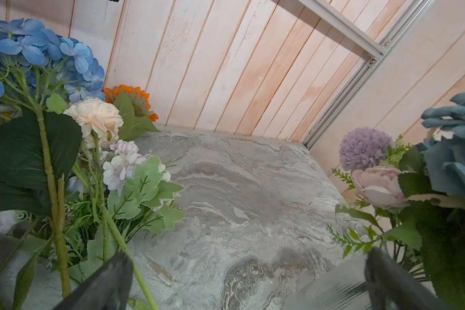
(1) Suppose the peach bloom seen at (96, 118) leans over sideways onto the blue hydrangea seen at (21, 50). Which side of the peach bloom seen at (96, 118) should be propped, right or left, camera's view?
Solution: left
(2) If the peach bloom seen at (96, 118) and the blue hydrangea seen at (21, 50) traded places, would the blue hydrangea seen at (21, 50) end up to the right or left of the peach bloom seen at (96, 118)?
Solution: right
